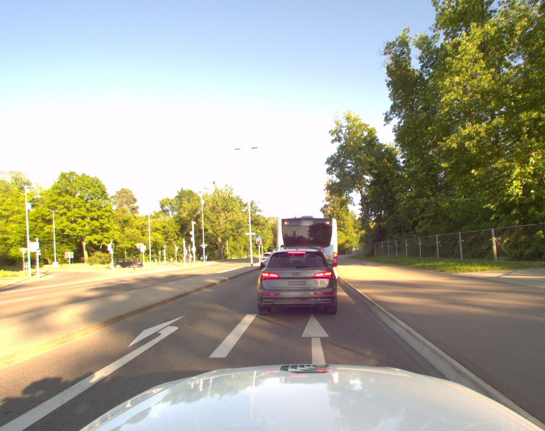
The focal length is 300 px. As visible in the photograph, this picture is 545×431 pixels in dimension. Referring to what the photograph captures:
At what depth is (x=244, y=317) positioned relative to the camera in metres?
6.97

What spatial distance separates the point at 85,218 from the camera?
244ft

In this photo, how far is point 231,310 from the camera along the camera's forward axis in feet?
25.8

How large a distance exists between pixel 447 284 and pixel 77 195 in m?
77.9

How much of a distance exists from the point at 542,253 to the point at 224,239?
60569 millimetres

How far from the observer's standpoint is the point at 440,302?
21.8ft

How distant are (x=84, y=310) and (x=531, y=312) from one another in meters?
10.00

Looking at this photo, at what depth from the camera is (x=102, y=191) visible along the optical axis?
75.1 metres

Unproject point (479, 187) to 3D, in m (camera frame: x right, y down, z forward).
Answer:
(13.82, -1.83, 19.19)

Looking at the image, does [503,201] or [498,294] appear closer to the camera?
[498,294]

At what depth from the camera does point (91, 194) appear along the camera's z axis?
7259 centimetres

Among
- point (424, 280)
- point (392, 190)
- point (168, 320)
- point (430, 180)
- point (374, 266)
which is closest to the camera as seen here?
point (168, 320)

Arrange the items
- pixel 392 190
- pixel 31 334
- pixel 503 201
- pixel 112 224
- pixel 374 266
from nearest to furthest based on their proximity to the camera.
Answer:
pixel 31 334, pixel 503 201, pixel 374 266, pixel 392 190, pixel 112 224

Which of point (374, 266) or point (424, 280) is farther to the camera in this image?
point (374, 266)

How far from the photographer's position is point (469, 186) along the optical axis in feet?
63.2

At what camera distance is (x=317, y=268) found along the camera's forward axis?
21.9 ft

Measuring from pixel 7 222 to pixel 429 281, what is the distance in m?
90.5

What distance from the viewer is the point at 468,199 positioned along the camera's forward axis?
702 inches

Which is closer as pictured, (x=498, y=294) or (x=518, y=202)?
(x=498, y=294)

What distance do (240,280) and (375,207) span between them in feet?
107

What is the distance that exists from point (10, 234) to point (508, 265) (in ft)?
299

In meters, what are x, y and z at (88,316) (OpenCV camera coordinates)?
(-4.14, 2.31, 7.12)

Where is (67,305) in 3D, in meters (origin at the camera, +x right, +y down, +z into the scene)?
(-5.66, 2.54, 8.84)
